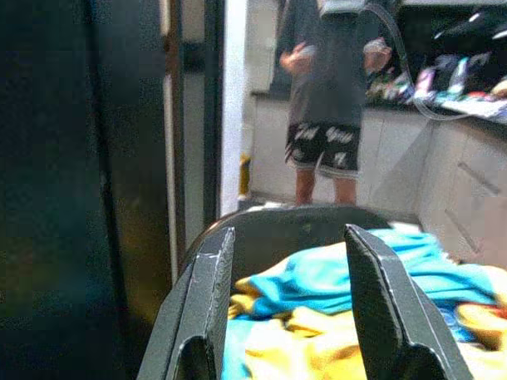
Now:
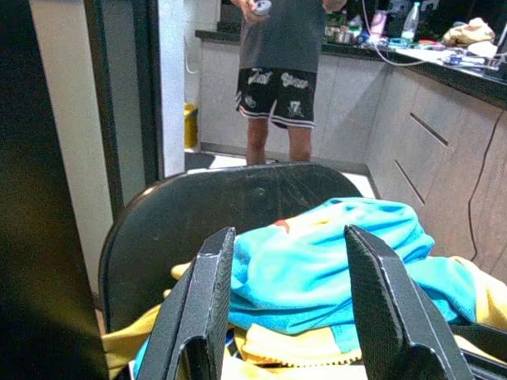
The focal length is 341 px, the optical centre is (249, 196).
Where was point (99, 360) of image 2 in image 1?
hidden
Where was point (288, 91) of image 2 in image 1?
[334, 143]
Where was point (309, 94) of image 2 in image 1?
[353, 146]
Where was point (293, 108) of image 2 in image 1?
[339, 159]
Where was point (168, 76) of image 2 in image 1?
[227, 132]
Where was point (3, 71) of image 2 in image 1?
[142, 134]
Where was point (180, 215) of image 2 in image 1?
[240, 244]
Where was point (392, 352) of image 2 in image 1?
on the gripper
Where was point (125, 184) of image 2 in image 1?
[187, 224]
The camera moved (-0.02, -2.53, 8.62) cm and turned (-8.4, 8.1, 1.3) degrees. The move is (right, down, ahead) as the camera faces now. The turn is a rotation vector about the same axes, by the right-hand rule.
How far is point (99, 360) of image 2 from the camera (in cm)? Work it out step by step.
In image 1: hidden, so can't triangulate
Estimated depth ≈ 35.0 cm
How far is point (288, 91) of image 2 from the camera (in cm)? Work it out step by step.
In image 1: (334, 143)
Lens distortion: small
With the camera's turn undone = (334, 143) rotated by (8.4, -8.1, -1.3) degrees = (284, 91)
Disparity in x = 284 - 288 = -4 px, too small to triangulate
Estimated depth ≈ 114.7 cm
